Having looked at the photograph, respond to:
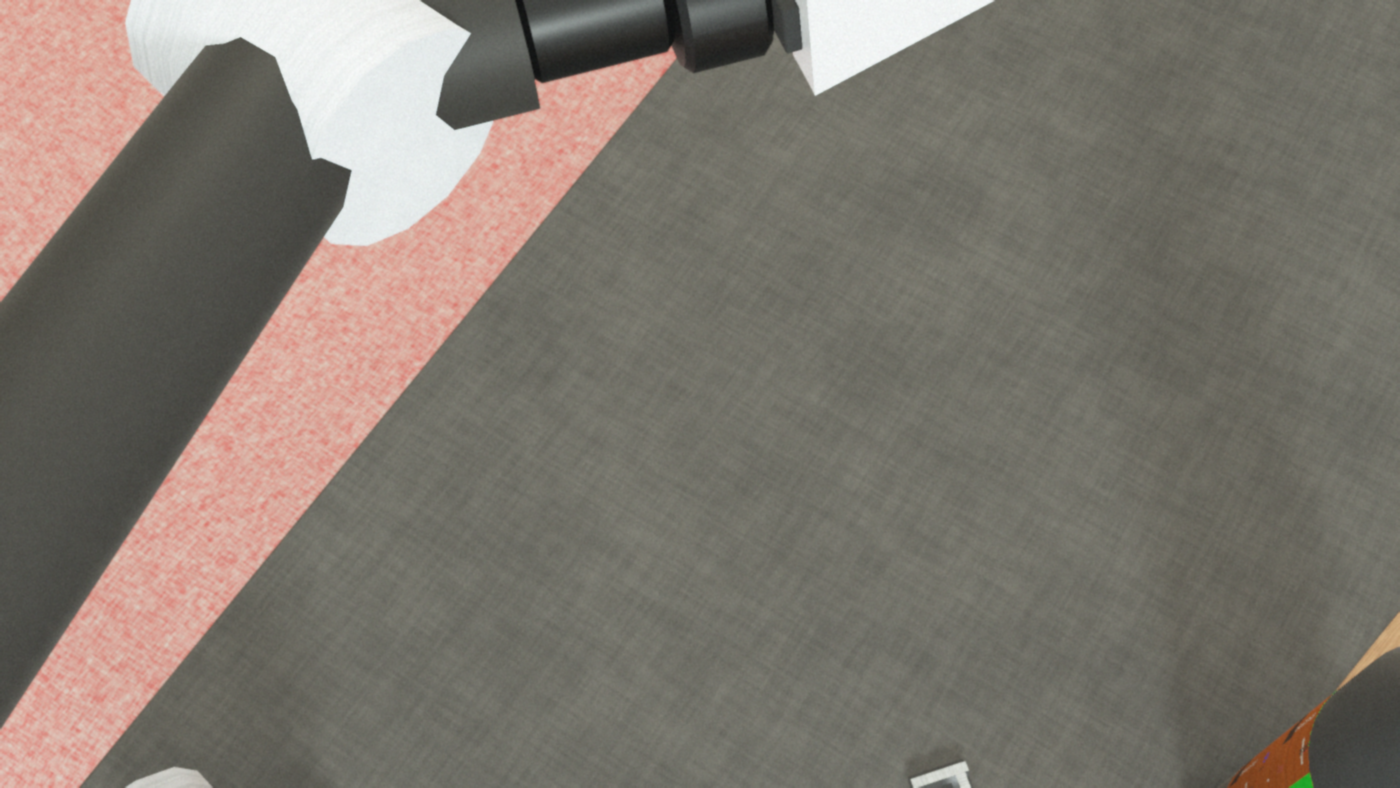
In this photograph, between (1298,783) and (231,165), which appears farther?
(1298,783)

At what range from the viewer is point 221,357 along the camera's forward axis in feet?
1.50

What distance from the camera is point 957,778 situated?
705 millimetres

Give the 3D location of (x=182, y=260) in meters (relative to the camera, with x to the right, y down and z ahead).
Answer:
(-0.148, -0.038, 0.445)

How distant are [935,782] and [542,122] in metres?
1.24

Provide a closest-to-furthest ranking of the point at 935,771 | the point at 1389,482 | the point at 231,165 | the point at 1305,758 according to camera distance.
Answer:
the point at 231,165 < the point at 1305,758 < the point at 935,771 < the point at 1389,482

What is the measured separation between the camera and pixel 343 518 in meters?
0.77

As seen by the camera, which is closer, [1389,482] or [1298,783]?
[1298,783]

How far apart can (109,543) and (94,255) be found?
3.21 inches

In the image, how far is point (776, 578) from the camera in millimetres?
757

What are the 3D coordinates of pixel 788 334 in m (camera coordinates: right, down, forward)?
(0.047, -0.031, 0.821)

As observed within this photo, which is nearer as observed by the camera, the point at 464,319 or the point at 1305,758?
the point at 1305,758

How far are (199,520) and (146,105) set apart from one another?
0.54 m

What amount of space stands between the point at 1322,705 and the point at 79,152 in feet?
5.20

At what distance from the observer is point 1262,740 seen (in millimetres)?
721

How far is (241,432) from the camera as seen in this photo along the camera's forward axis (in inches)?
63.71

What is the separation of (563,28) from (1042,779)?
409 mm

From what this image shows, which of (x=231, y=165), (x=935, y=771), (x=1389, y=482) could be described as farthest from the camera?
(x=1389, y=482)

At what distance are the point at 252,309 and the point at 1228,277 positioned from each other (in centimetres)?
56.2

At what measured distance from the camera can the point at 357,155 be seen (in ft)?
1.65

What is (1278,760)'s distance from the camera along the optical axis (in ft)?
1.97

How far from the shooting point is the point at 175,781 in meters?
0.59

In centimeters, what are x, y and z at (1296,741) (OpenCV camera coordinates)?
(22.4, 13.1, 58.4)
